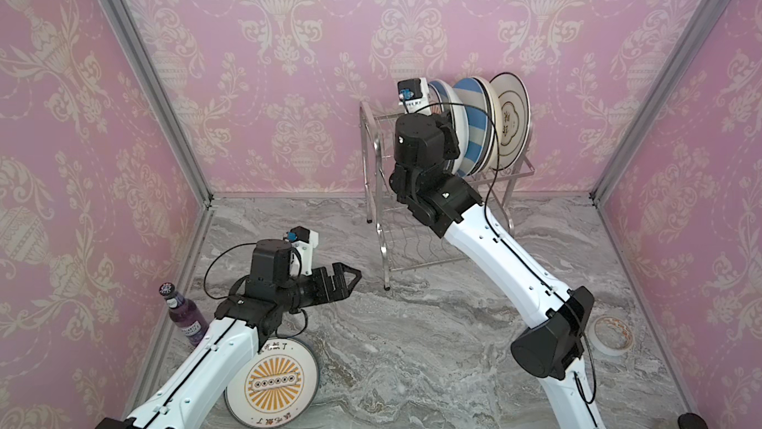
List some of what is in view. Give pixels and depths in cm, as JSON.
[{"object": "tape roll", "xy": [610, 335], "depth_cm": 95.2}]
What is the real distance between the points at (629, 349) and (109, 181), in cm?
117.3
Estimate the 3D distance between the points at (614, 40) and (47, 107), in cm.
112.0
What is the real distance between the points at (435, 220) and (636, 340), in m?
0.67
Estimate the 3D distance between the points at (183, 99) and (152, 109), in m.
0.08
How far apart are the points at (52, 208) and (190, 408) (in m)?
0.49
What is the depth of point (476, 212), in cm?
58.4
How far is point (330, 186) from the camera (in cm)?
125.2
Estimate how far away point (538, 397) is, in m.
0.86
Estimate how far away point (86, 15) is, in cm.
78.7
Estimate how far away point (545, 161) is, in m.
1.19
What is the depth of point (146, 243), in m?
0.99
